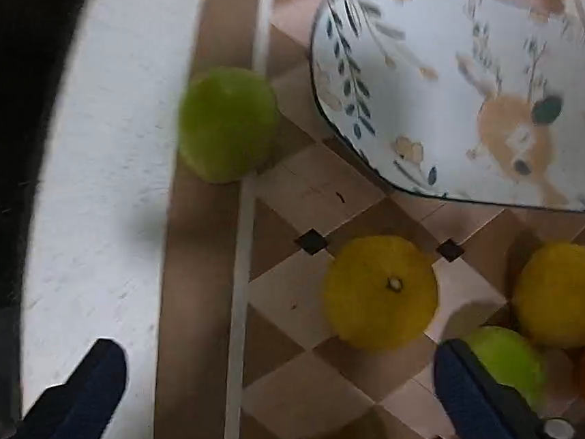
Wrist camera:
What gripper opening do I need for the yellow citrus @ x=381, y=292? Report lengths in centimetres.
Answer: 5.7
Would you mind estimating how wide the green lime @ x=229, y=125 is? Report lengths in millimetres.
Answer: 51
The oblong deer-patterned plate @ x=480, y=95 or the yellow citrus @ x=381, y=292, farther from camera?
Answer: oblong deer-patterned plate
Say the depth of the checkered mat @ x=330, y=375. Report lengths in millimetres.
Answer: 226
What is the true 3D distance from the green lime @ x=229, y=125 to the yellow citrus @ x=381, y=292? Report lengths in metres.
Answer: 0.106
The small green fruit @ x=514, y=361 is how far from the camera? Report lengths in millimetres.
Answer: 182
